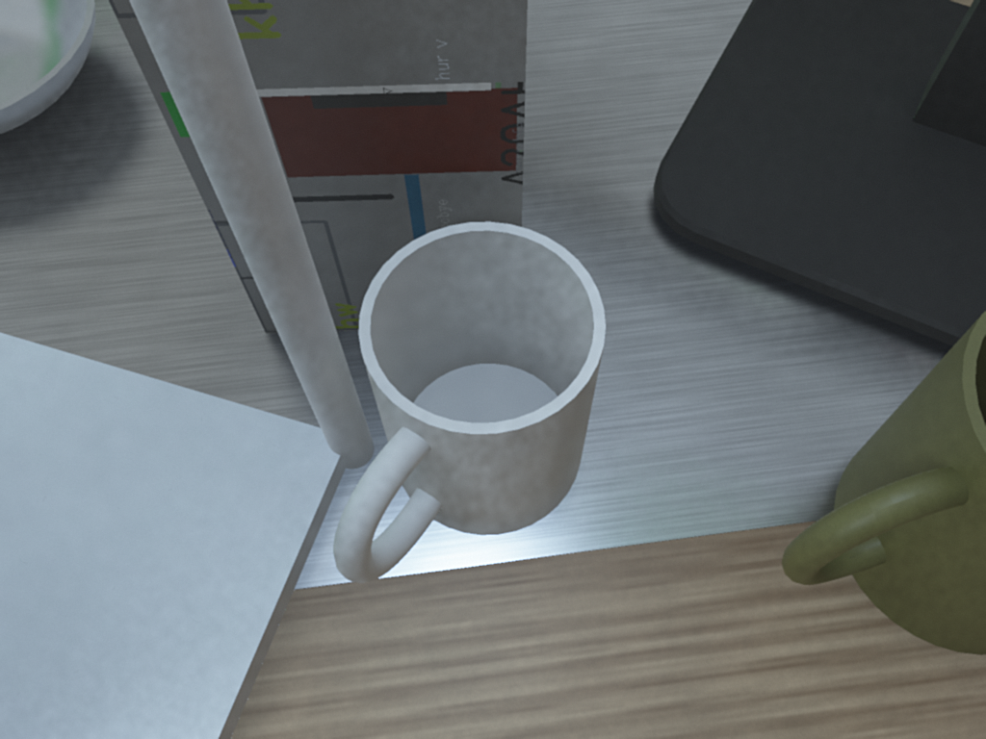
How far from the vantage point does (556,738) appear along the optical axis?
26.4 cm

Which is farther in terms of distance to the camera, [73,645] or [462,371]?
[462,371]

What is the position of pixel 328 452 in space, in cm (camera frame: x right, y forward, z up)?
(-5.4, 29.5, -2.8)

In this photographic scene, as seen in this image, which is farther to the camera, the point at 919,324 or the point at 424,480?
the point at 919,324

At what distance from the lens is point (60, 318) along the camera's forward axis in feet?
1.097

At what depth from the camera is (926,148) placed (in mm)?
355

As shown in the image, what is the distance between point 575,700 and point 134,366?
7.62 inches

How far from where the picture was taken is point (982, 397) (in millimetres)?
284

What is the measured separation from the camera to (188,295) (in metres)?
0.339

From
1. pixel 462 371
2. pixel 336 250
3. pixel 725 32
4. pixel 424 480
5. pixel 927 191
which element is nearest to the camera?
pixel 424 480

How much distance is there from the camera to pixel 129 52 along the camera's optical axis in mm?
400

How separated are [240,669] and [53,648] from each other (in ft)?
0.188

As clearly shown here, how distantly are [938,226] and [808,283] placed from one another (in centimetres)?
5.6

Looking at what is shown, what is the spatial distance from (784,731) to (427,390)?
0.157m

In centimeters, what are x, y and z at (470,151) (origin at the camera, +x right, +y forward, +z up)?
(-0.6, 24.6, 6.0)

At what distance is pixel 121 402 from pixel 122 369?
0.078ft

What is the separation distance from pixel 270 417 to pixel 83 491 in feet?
0.208

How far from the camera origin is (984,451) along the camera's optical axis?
0.670 feet

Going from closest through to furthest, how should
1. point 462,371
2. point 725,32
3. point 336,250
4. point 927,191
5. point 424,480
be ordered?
point 424,480 < point 336,250 < point 462,371 < point 927,191 < point 725,32

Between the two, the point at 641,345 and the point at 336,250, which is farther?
the point at 641,345

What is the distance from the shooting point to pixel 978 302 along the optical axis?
32.1 cm

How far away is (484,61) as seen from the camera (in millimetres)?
217

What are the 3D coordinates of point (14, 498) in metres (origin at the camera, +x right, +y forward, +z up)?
(-0.155, 0.289, -0.042)
